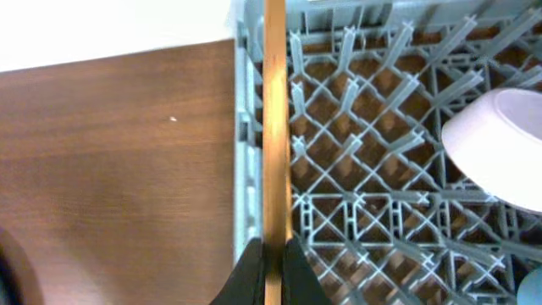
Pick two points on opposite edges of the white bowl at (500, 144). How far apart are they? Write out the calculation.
Real span ≈ 9.4 cm
Opposite edges: (491, 91), (491, 195)
Span in pixels = 195 - 91 = 104 px
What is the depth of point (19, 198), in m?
0.420
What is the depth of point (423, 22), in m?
0.321
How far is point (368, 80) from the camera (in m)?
0.342
